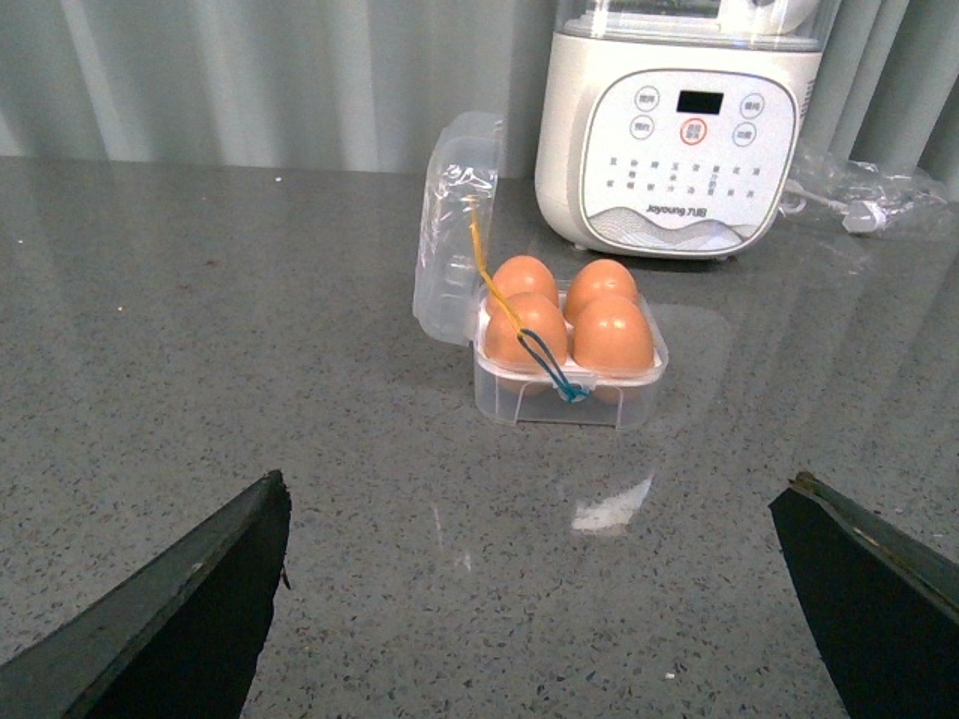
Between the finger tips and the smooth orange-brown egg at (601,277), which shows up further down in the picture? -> the finger tips
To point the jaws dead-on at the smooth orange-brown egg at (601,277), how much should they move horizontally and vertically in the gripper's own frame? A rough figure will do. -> right by 60 millimetres, down by 53 millimetres
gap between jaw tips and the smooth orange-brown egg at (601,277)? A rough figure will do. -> ~250 millimetres
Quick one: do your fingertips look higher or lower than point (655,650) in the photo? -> higher
